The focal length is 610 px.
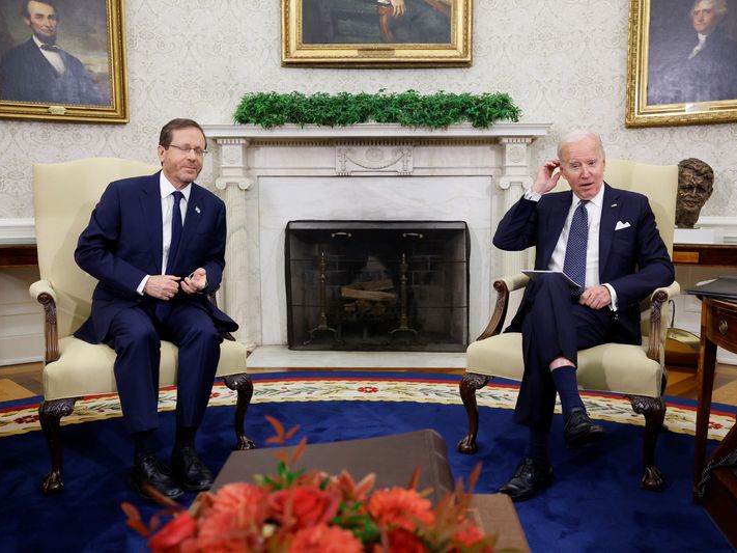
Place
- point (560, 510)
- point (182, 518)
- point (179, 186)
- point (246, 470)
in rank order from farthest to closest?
point (179, 186) → point (560, 510) → point (246, 470) → point (182, 518)

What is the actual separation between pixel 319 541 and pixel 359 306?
13.5ft

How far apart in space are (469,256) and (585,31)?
6.38ft

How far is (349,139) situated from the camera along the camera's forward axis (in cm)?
469

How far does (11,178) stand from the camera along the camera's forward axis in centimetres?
453

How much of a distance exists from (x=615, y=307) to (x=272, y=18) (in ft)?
11.9

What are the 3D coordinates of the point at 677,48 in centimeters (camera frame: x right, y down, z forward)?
(226, -167, 443)

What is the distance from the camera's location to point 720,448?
228 centimetres

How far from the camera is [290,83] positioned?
4.88 metres

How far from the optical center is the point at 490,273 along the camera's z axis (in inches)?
192

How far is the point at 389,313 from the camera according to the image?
4.83 meters

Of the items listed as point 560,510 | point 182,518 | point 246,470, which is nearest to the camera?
point 182,518

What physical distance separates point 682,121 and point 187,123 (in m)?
3.59

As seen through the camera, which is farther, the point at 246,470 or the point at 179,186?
the point at 179,186

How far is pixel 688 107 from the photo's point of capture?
14.5 feet

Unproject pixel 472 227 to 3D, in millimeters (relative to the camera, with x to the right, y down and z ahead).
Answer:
(822, -386, 4822)

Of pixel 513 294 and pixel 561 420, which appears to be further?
pixel 513 294

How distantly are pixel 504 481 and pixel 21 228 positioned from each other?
3.83 meters

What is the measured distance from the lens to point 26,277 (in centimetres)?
450

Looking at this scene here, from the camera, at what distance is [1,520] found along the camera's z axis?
2198 mm

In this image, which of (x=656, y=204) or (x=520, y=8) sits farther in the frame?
(x=520, y=8)

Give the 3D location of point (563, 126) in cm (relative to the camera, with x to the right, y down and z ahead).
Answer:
(153, -118, 476)

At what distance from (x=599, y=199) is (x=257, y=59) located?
3.18 m
